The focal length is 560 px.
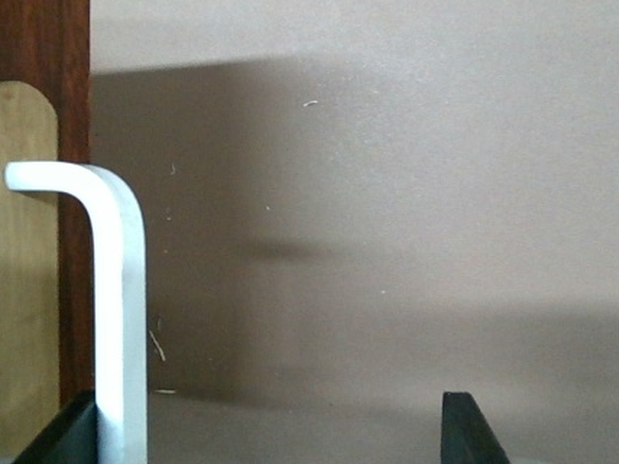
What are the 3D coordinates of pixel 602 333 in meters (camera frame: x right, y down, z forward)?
(0.126, 0.043, 0.243)

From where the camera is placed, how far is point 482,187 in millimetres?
251

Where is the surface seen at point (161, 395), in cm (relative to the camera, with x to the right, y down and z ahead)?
(-7.8, 8.6, 30.2)

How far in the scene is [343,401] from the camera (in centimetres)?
27.6

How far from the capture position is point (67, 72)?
174mm

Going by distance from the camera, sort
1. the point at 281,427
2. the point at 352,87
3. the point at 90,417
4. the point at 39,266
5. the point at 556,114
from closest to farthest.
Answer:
the point at 90,417
the point at 39,266
the point at 556,114
the point at 352,87
the point at 281,427

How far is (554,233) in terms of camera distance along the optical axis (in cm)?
24.4

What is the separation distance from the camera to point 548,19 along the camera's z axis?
237mm

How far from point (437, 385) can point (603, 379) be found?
0.071 metres

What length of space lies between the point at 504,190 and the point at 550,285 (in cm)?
4.6

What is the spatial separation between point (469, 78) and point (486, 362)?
128mm

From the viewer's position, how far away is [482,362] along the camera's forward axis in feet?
0.844

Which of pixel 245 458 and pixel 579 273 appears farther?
pixel 245 458

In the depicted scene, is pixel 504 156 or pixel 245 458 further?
pixel 245 458

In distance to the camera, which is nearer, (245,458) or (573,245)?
(573,245)

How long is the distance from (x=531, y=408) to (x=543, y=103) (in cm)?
13.5

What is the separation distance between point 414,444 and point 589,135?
16.1 centimetres

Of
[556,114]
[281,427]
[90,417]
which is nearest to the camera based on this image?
[90,417]

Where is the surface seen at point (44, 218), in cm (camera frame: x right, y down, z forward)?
(-7.7, -0.4, 16.3)

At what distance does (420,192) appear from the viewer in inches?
10.17

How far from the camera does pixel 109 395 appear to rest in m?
0.141

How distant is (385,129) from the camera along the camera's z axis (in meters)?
0.260

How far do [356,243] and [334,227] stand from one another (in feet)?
0.042
